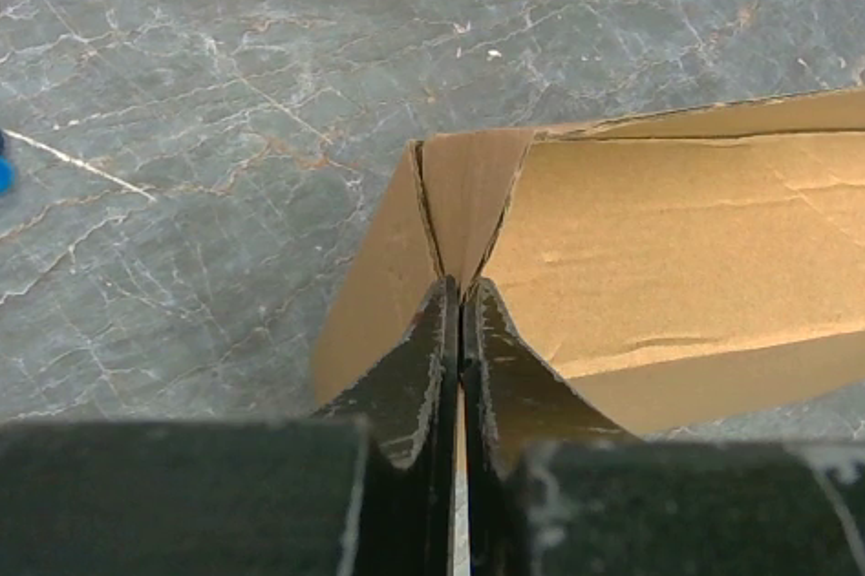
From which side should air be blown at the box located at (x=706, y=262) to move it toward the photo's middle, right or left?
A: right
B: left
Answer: A
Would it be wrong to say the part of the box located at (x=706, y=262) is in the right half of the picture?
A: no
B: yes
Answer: A
